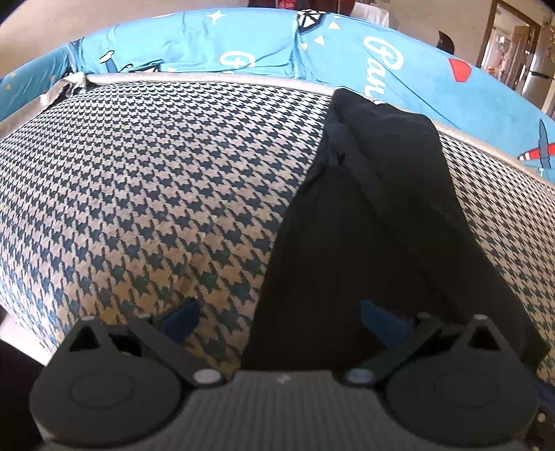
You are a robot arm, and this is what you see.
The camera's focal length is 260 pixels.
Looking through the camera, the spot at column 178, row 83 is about 44 cm away.
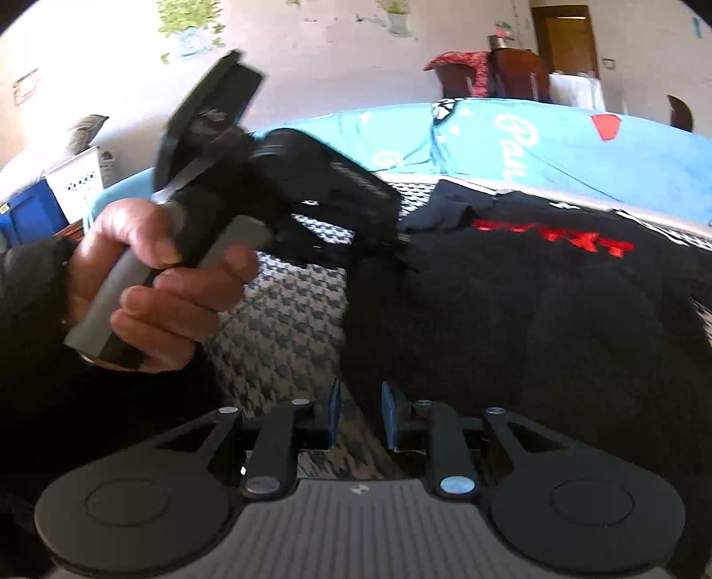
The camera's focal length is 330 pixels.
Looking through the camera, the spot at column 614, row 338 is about 20 cm away.
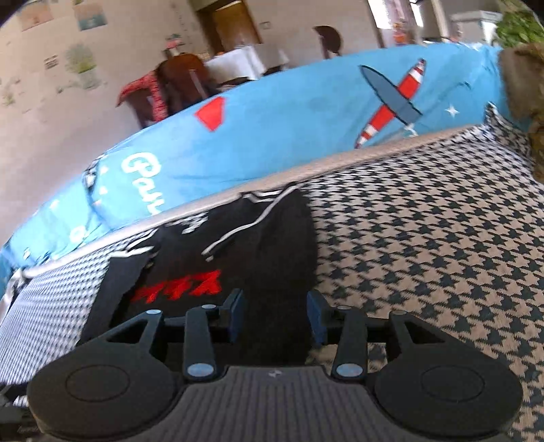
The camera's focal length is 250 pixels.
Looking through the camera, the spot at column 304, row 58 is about 318 cm away.
